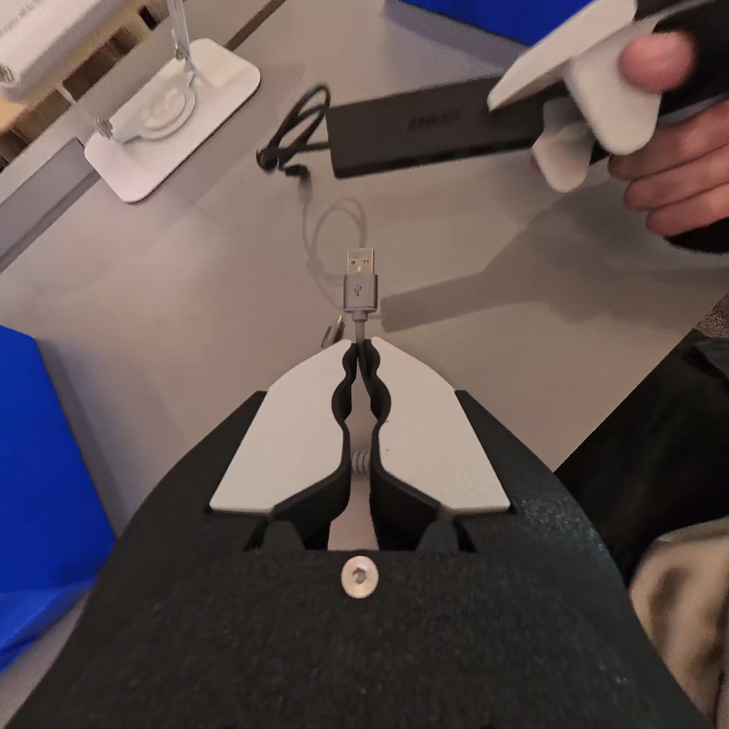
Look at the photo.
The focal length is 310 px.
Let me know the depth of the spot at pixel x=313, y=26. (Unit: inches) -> In this image, the depth of the spot at pixel x=313, y=26 is roughly 14.6 inches.
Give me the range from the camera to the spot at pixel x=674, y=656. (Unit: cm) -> The distance between the lens and the spot at pixel x=674, y=656 is 24.0 centimetres.
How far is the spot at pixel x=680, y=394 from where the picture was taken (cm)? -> The range from the camera to the spot at pixel x=680, y=394 is 31.8 centimetres.
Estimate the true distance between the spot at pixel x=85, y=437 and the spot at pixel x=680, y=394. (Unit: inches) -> The distance from the spot at pixel x=85, y=437 to the spot at pixel x=680, y=394 is 23.4 inches.
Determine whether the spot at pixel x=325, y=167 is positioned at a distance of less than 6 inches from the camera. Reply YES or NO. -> NO
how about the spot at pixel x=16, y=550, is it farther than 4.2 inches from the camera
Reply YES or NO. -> YES
